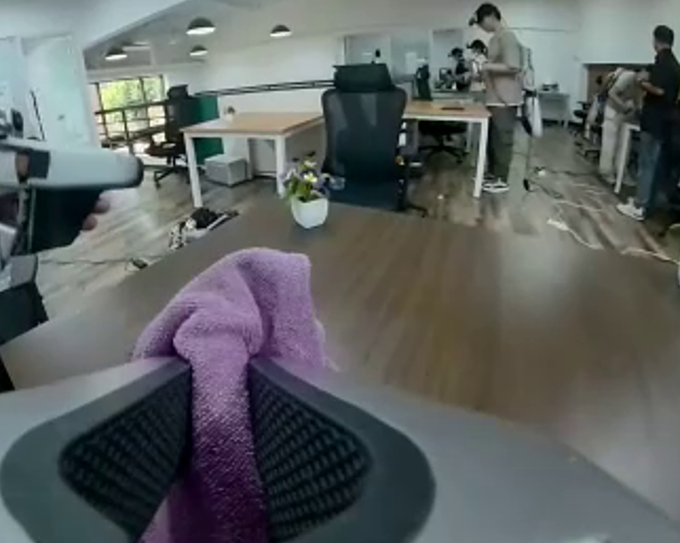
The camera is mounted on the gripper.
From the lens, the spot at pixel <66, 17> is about 268 cm away.
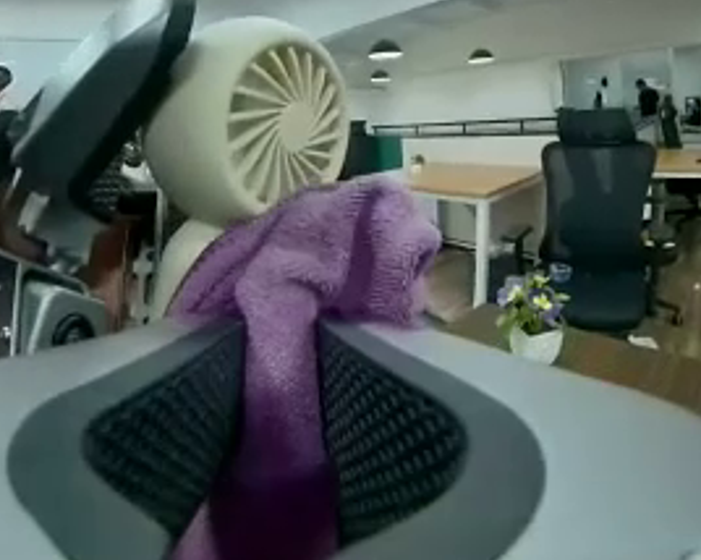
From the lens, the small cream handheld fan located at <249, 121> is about 10 cm away.
